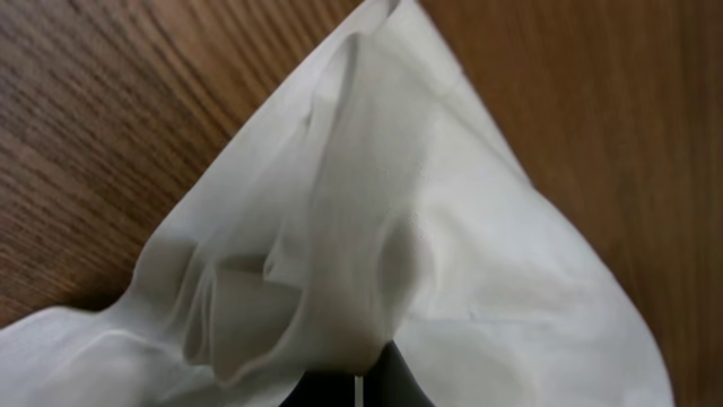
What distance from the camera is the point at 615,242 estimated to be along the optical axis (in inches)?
6.30

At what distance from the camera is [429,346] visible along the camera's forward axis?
0.380ft

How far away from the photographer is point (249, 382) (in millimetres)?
89

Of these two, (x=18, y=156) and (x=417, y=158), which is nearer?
(x=18, y=156)

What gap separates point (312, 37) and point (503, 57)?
0.05m

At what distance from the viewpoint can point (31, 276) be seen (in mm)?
70

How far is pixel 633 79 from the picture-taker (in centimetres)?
12.6

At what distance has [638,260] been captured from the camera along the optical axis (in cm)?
17.6

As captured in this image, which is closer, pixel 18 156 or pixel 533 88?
pixel 18 156

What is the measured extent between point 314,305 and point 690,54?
163mm

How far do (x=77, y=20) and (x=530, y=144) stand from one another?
115 mm

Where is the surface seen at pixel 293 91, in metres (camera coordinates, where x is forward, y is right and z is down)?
(0.077, -0.015, -0.024)

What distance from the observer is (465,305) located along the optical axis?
117mm

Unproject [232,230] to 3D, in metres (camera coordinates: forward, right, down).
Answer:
(0.079, -0.028, 0.005)

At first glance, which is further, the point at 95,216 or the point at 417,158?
the point at 417,158

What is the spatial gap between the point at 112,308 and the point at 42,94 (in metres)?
0.04

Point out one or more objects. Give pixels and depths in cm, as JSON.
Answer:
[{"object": "white cloth", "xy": [373, 226], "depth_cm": 9.4}]

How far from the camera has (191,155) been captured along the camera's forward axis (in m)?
0.07
